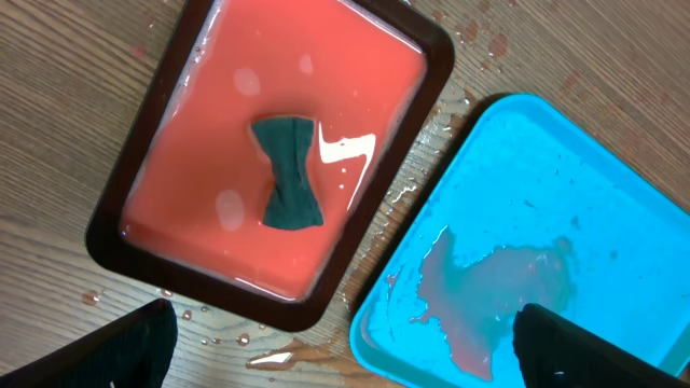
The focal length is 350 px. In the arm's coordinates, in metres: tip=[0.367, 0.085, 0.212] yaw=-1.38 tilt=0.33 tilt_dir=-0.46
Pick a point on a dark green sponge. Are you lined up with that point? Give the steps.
Dark green sponge: at (284, 134)
Going straight down, the gripper lands at: (296, 191)
Offset right in the picture: about -0.009 m
Offset up in the picture: about 0.045 m
Picture right, in the arm's axes = (cos(yaw), sin(yaw)) = (cos(-1.38), sin(-1.38)) = (0.190, -0.982)
Picture up, in the arm's axes = (-sin(yaw), cos(yaw)) = (0.982, 0.190)
Move = offset right * picture right + offset up * picture up = -0.009 * (0.190, -0.982) + 0.045 * (0.982, 0.190) = (0.042, 0.017) m
Goal = tip + move = (0.367, 0.085) + (0.042, 0.017) = (0.409, 0.102) m
Distance to move = sqrt(0.042^2 + 0.017^2) = 0.045 m
Lined up (within 0.02 m)? 0.045 >= 0.02, so no
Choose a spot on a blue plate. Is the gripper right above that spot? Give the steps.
Blue plate: at (544, 227)
Going straight down, the gripper lands at: (296, 191)
Offset right in the picture: about 0.254 m
Offset up in the picture: about -0.049 m
Picture right, in the arm's axes = (cos(yaw), sin(yaw)) = (cos(-1.38), sin(-1.38)) = (0.190, -0.982)
Picture up, in the arm's axes = (-sin(yaw), cos(yaw)) = (0.982, 0.190)
Move = offset right * picture right + offset up * picture up = 0.254 * (0.190, -0.982) + (-0.049) * (0.982, 0.190) = (0.000, -0.259) m
Goal = tip + move = (0.367, 0.085) + (0.000, -0.259) = (0.367, -0.174) m
Distance to move = sqrt(0.000^2 + (-0.259)^2) = 0.259 m
Lined up (within 0.02 m)? 0.259 >= 0.02, so no
